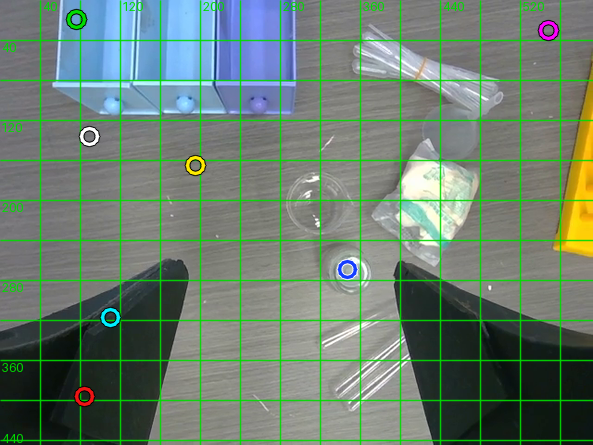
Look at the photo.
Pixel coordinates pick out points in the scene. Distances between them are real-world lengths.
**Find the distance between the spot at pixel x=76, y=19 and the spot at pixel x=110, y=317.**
It's about 406 mm.

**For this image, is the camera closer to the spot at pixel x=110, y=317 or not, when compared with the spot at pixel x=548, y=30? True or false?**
true

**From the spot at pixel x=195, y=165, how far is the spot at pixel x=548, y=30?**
Best guess: 433 mm.

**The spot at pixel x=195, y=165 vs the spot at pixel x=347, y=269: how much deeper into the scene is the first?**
Roughly 92 mm farther from the camera.

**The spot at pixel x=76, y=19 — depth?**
Around 369 mm.

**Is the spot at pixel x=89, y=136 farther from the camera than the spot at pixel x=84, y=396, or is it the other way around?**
I'd go with the spot at pixel x=89, y=136.

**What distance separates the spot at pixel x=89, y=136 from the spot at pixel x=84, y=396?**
roughly 407 mm

